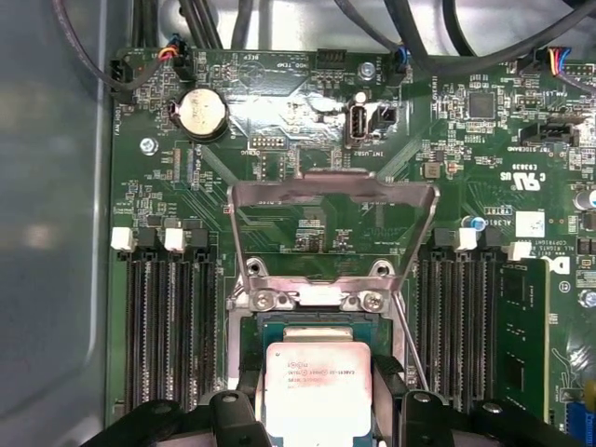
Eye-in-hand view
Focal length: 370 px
**Question:** what is distance between the circuit board located at 280,122 and the open socket located at 249,337
Answer in inches. No need to be exact. Format: JSON
**Answer:** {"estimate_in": 4}

**Question:** what is distance between the point at 342,42 and the coin battery located at 202,112
Answer in inches. No need to be exact. Format: JSON
**Answer:** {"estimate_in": 3}

**Question:** what is distance between the cpu located at 317,386 and the point at 528,370
Answer in inches. No need to be exact. Format: JSON
**Answer:** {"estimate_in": 3}

